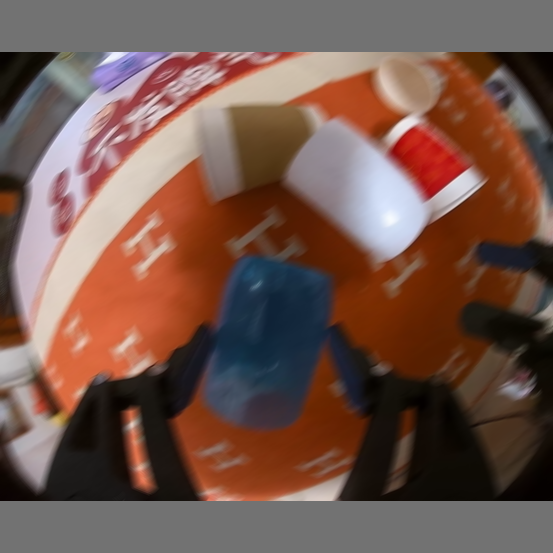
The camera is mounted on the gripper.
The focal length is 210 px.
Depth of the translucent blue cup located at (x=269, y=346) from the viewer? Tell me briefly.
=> Approximately 11.3 centimeters.
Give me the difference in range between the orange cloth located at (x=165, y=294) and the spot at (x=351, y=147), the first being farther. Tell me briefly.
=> Estimated 6.1 centimeters.
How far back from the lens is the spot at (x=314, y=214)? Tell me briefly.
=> About 16.6 centimeters.
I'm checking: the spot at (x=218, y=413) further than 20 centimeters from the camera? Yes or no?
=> No
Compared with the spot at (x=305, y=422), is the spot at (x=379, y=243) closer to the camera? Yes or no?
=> Yes
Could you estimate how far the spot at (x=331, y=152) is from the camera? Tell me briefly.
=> 11.1 centimeters.
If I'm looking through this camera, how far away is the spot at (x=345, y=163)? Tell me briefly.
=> Roughly 11.2 centimeters from the viewpoint.
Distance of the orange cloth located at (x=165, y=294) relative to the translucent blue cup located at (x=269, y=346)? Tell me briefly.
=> About 11.2 centimeters.
